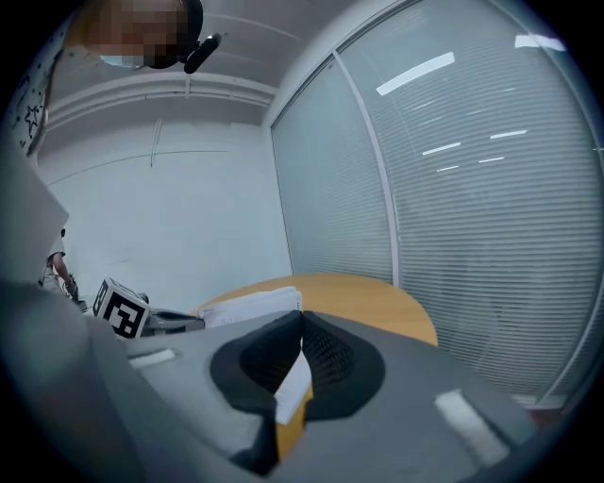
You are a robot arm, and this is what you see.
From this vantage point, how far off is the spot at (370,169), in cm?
71.4 cm
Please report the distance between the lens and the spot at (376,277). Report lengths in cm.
79.0 cm
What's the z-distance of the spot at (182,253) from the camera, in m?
1.164 m
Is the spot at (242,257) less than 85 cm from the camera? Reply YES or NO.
NO
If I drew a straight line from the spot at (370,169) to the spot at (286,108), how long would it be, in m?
1.281 m
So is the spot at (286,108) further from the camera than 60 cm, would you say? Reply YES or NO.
YES
